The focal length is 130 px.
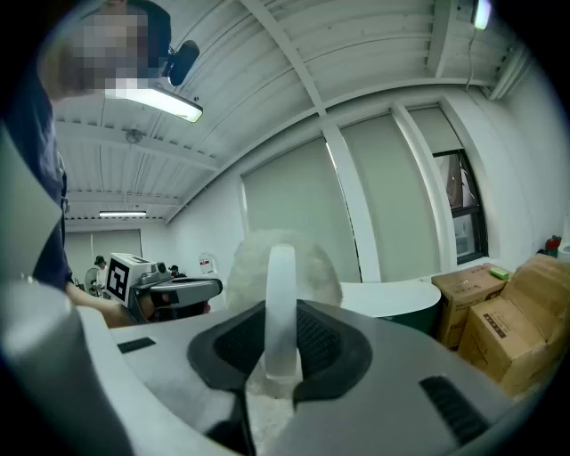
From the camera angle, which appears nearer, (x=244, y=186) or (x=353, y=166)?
(x=353, y=166)

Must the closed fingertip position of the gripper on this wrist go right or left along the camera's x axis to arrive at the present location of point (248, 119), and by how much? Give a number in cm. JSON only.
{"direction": "left", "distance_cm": 46.5}

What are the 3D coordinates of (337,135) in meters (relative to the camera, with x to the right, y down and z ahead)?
(0.602, -1.120, 1.337)

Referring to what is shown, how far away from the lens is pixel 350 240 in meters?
1.470

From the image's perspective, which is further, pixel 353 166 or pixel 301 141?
pixel 301 141

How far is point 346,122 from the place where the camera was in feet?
4.345

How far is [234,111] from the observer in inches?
47.49

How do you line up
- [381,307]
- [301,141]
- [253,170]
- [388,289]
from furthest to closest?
1. [253,170]
2. [301,141]
3. [388,289]
4. [381,307]

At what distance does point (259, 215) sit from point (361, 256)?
1.475m

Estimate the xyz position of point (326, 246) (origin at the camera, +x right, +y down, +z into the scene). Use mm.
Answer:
(493, 186, 1597)

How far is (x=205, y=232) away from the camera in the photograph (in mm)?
2502

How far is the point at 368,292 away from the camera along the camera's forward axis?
45.19 inches

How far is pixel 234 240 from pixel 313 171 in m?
1.544

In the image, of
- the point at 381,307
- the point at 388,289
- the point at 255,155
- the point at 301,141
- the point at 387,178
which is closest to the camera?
the point at 381,307

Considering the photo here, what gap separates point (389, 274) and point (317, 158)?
1638 millimetres

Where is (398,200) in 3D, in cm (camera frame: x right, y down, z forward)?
(120.6, -32.4, 118.1)

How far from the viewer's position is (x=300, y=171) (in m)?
1.700

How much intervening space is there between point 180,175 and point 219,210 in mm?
1026

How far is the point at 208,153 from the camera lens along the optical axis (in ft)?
5.756

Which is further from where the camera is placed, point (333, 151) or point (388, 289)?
point (333, 151)

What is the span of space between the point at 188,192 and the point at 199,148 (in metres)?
1.352

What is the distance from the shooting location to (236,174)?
205.8 centimetres

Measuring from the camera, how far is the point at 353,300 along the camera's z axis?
1.208m

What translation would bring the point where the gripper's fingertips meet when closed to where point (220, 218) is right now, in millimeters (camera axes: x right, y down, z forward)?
(-1149, -272, 2137)

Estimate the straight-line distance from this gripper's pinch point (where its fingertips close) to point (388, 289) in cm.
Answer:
144.3

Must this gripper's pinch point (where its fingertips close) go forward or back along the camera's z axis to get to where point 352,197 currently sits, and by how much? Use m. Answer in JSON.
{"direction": "forward", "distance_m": 1.210}

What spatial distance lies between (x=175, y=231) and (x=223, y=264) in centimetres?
245.2
